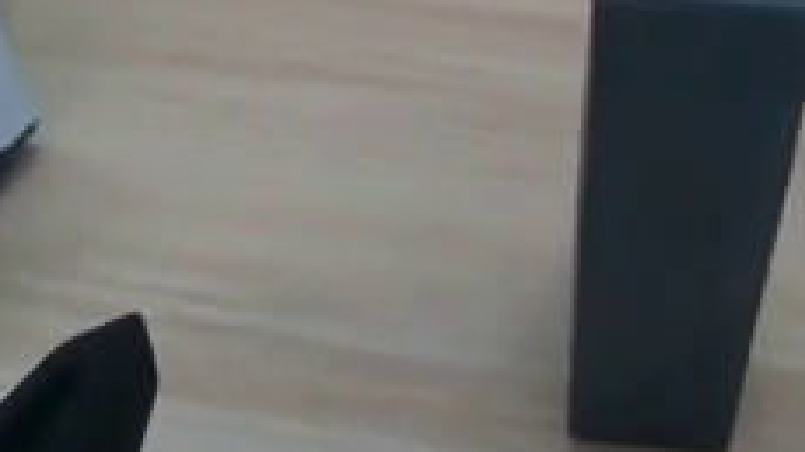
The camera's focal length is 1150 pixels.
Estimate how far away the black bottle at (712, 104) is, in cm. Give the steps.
Real size ≈ 3.2 cm
Opposite edges: (589, 94), (798, 111)
Apparent size = √((798 − 589)² + (111 − 94)²) = 210 px
Depth = focal length × real size / apparent size = 1150 × 3.2 / 210 = 17.5 cm
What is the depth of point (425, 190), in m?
0.297
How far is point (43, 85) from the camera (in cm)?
33.2
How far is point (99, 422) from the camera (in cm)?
10.6
